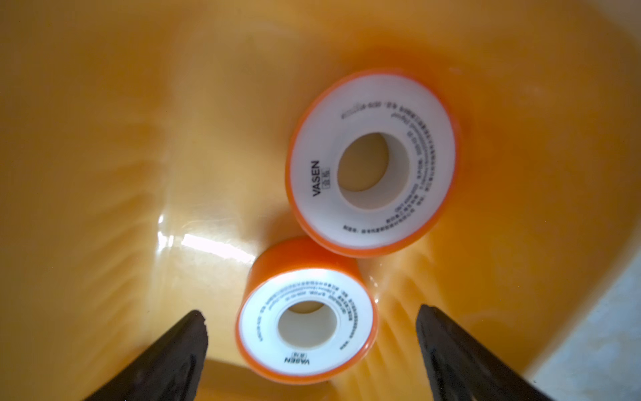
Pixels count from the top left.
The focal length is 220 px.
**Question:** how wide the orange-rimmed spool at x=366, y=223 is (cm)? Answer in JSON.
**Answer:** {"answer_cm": 7.6}

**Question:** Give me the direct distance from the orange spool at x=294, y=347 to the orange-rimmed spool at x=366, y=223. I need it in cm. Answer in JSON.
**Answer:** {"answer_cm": 7.6}

